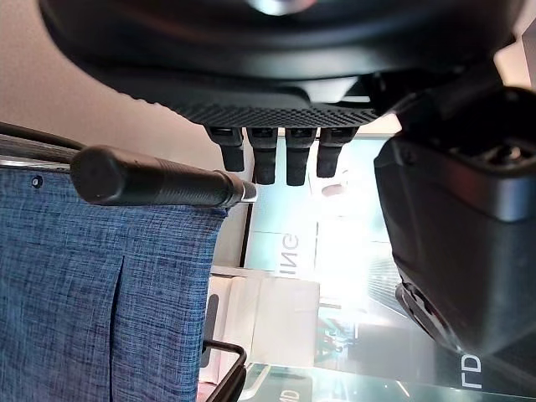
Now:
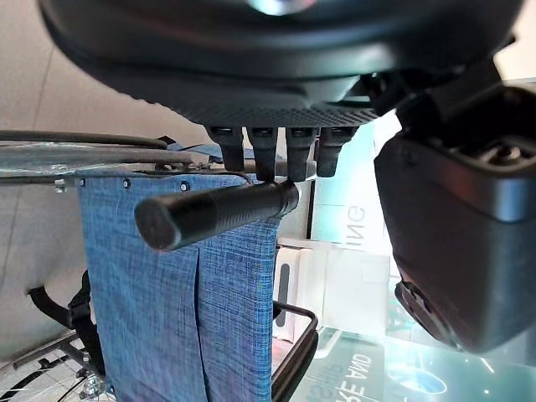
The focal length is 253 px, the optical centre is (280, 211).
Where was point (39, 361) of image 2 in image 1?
out of view
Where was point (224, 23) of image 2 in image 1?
on the gripper
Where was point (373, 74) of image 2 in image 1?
on the gripper
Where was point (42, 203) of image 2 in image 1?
out of view
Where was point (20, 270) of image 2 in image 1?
out of view
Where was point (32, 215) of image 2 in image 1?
out of view
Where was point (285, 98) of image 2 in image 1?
on the gripper
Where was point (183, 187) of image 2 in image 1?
hidden
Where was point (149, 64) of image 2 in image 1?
on the gripper
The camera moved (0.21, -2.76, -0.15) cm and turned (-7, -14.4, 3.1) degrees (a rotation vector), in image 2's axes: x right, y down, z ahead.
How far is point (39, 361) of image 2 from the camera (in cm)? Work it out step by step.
In image 1: out of view, so can't triangulate
Depth by eye ≈ 65.1 cm
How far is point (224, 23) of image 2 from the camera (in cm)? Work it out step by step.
In image 1: it moves with the camera, so can't triangulate
Depth by eye ≈ 4.4 cm
